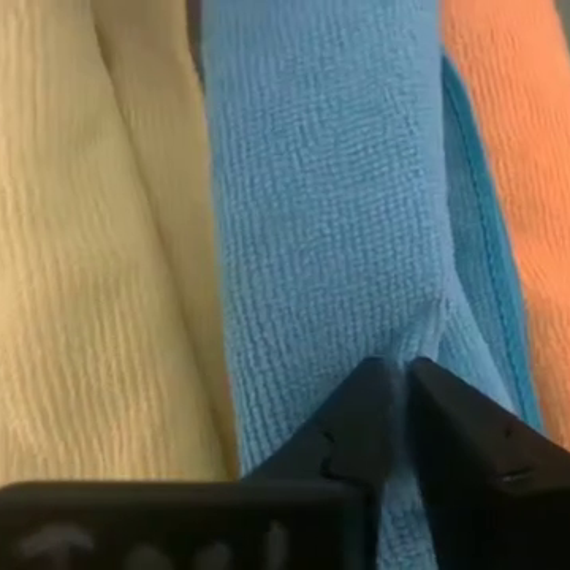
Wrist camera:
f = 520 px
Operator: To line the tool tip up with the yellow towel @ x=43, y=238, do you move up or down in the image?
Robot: Up
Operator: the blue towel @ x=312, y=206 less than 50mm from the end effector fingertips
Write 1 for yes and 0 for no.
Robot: 1
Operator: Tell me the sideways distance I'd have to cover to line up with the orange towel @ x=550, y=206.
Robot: 43mm to the right
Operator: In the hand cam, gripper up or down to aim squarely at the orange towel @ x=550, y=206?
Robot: Up
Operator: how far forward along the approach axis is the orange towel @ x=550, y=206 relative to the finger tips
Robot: 37mm
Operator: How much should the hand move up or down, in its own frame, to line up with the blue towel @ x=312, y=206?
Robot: 34mm up
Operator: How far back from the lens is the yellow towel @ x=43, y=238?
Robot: 101mm
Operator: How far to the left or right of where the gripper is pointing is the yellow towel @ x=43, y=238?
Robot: 71mm to the left
